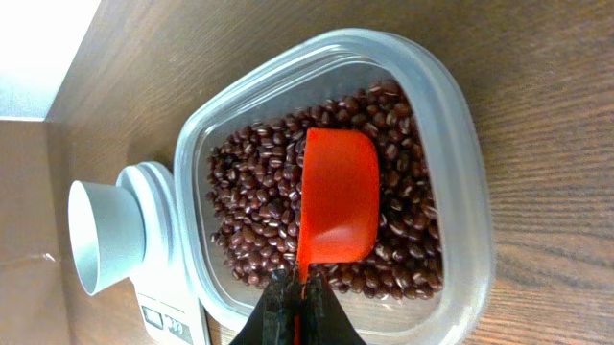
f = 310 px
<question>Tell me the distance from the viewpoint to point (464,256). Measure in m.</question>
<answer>0.079 m</answer>
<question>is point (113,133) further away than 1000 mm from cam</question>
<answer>No</answer>
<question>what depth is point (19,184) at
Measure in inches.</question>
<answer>35.5 in</answer>
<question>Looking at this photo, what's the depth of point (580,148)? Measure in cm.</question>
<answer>11.8 cm</answer>
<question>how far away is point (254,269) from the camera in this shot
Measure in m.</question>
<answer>0.168 m</answer>
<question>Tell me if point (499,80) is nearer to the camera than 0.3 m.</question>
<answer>Yes</answer>
